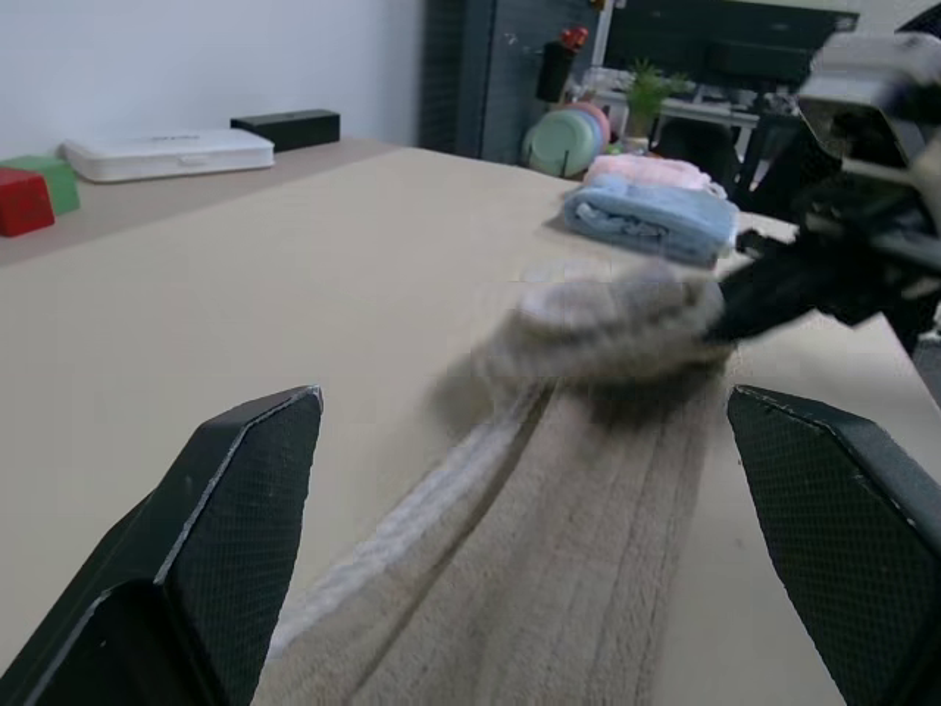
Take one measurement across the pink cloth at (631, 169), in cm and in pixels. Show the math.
Physical span: about 14.3 cm
Edge pixels: (589, 167), (708, 175)
Span in pixels = sqrt((708 - 589)^2 + (175 - 167)^2) = 119 px
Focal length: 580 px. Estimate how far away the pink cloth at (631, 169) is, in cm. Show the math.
Depth = focal length * physical span / span in pixels = 580 * 14.3 / 119 = 69.7 cm
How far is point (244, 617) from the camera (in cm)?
6.9
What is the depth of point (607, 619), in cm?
18.6
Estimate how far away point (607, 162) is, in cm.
68.6
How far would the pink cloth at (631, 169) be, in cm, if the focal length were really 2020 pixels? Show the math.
Depth = focal length * physical span / span in pixels = 2020 * 14.3 / 119 = 242.7 cm
